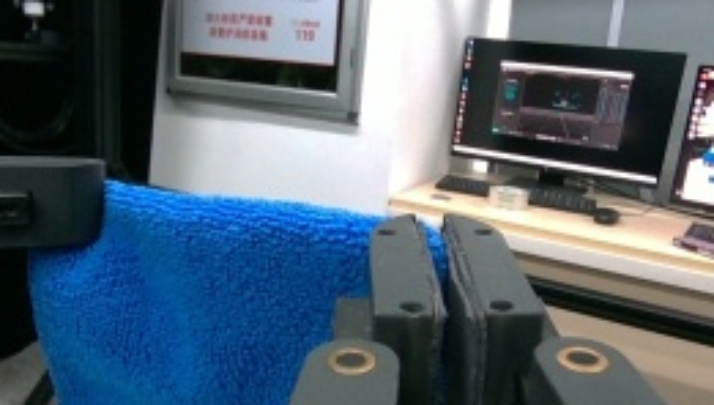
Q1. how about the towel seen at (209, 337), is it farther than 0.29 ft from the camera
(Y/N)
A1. Y.

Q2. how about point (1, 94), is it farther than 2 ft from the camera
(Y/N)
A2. Y.

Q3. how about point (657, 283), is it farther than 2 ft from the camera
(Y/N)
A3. Y.

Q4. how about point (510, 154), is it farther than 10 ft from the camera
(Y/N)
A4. N.

